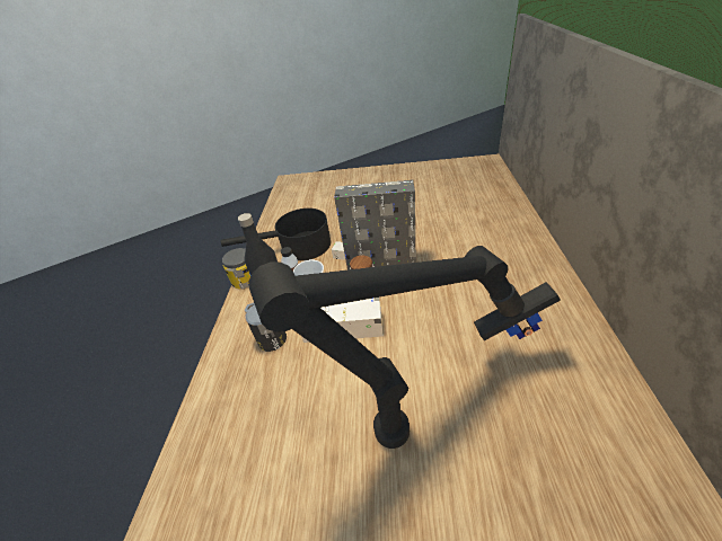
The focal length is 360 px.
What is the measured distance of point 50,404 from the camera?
1.85 metres

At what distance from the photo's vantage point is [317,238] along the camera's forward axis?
3.690 feet

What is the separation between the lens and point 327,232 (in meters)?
1.17

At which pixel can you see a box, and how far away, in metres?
(378, 221), 0.918 metres

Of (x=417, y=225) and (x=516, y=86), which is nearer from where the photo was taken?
(x=417, y=225)

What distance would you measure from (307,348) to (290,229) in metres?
0.50

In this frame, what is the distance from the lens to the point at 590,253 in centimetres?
90.2

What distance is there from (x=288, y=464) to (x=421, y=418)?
10.78 inches

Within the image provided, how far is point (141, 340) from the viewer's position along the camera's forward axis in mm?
2107

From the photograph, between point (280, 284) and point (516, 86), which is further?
point (516, 86)

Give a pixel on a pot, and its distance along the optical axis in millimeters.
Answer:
[297, 228], 1260 millimeters

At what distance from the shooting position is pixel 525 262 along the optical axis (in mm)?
1038

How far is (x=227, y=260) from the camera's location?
104.1cm

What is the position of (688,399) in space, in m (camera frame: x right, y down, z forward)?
(0.569, 0.224, 0.625)

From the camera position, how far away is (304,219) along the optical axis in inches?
49.10

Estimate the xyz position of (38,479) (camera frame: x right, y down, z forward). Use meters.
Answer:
(-1.396, 0.907, 1.560)

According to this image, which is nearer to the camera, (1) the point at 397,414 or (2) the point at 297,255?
(1) the point at 397,414

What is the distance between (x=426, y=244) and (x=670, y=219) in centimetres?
61.6

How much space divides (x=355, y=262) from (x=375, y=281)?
512 millimetres

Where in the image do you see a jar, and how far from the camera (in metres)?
(236, 268), 1.034 metres
